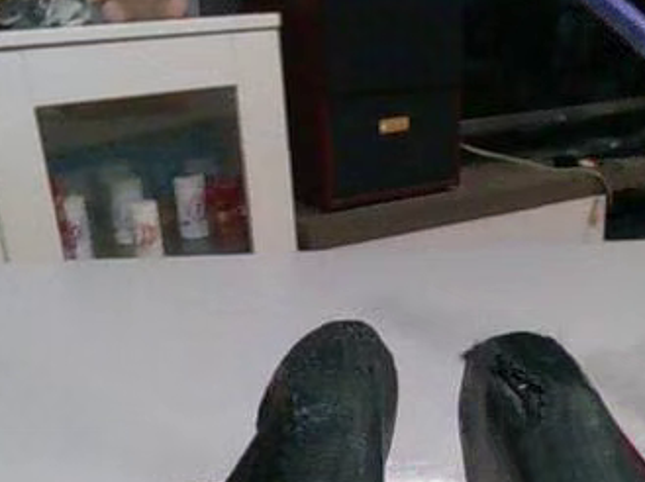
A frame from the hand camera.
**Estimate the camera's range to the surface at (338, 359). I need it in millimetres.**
89 mm.

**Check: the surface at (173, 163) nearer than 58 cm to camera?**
No.

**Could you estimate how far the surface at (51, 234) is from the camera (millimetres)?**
1015 mm.

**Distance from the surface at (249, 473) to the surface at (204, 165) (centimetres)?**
111.9 cm.

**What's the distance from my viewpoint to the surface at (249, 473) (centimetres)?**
7.0 cm.

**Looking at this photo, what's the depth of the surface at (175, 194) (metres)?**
1.173 m.

